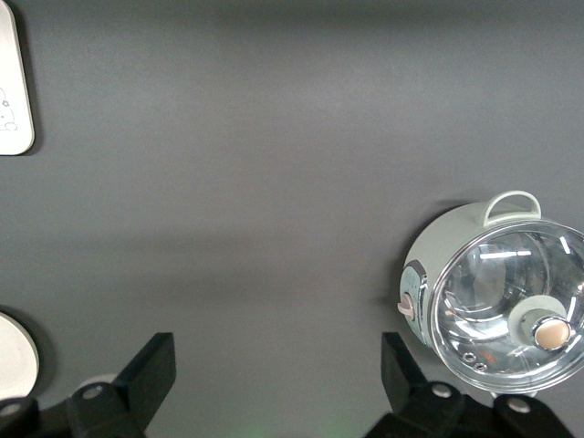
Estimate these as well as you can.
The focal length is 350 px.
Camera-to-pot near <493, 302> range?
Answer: 22.6 inches
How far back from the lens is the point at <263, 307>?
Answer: 23.7 inches
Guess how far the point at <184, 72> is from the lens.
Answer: 20.2 inches
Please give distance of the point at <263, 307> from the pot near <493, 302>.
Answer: 15.0 inches
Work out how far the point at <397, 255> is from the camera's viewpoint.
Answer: 22.8 inches
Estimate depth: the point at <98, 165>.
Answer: 21.5 inches
